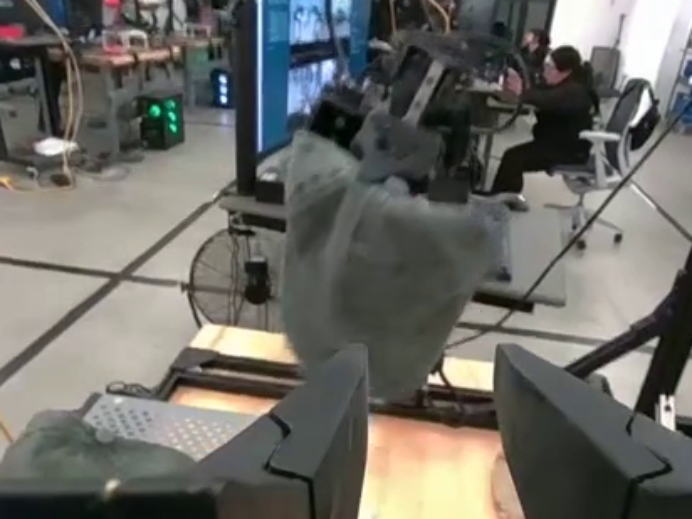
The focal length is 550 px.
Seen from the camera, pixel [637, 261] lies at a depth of 345.0 cm.
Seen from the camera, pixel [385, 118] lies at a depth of 40.6 cm.
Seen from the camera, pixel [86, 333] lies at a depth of 234.6 cm.
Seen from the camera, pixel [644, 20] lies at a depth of 467.7 cm.
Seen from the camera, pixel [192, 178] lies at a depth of 418.0 cm.
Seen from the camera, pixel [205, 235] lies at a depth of 328.3 cm.
